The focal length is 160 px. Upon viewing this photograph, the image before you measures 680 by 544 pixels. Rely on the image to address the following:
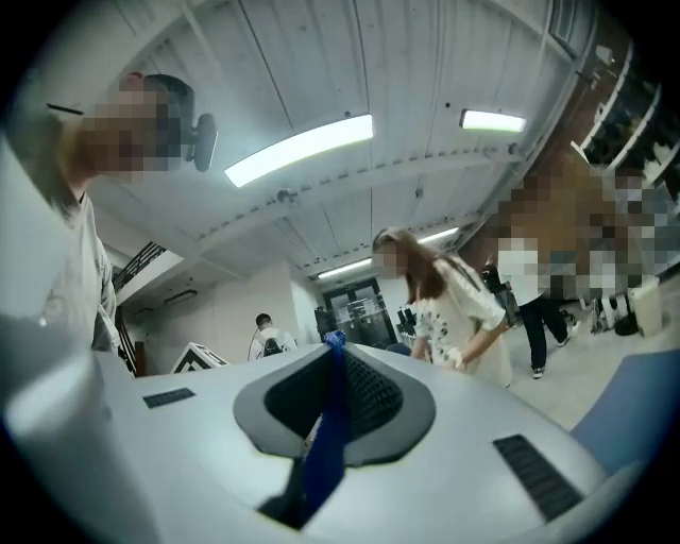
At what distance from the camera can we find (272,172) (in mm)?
1498

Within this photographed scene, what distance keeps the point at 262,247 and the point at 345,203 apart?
156.4cm

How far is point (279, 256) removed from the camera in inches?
119.56

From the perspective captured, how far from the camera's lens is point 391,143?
1.516m

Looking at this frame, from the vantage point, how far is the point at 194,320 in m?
2.934

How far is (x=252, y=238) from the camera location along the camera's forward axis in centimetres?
231.9

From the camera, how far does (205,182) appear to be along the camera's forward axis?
4.205ft

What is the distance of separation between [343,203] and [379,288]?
329.8 cm

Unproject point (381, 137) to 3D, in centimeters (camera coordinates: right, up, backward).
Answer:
(45.7, 139.0, -142.7)

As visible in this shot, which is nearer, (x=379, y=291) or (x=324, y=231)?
(x=324, y=231)

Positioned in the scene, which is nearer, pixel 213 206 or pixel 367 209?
pixel 213 206

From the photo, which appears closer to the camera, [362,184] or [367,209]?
[362,184]

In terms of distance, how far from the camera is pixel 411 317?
9.285 feet

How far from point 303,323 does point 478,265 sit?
16.370 ft

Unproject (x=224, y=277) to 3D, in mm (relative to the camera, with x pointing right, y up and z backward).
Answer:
(-2516, -243, -3089)

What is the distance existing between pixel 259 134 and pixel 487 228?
5.026 meters

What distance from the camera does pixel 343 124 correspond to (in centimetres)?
91.8
